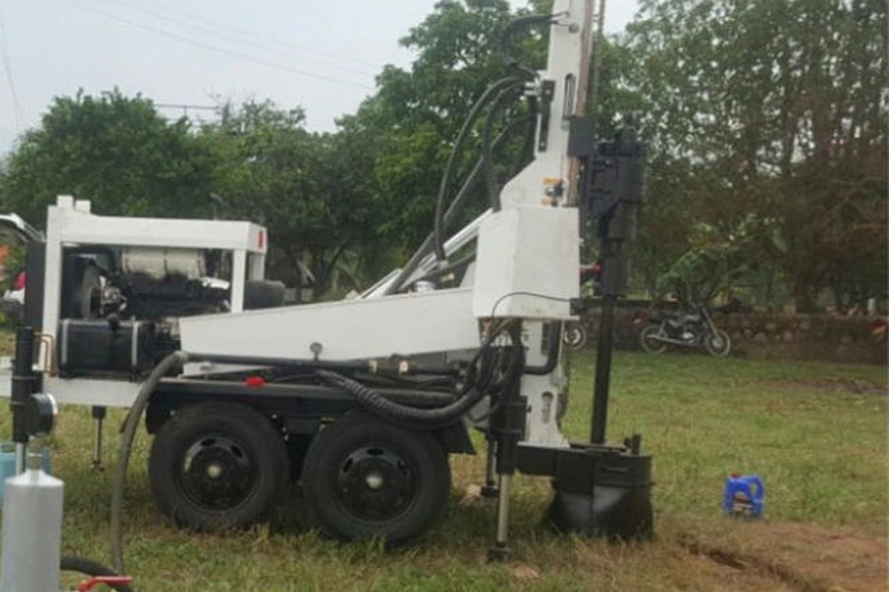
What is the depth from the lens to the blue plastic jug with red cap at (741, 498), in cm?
780.5
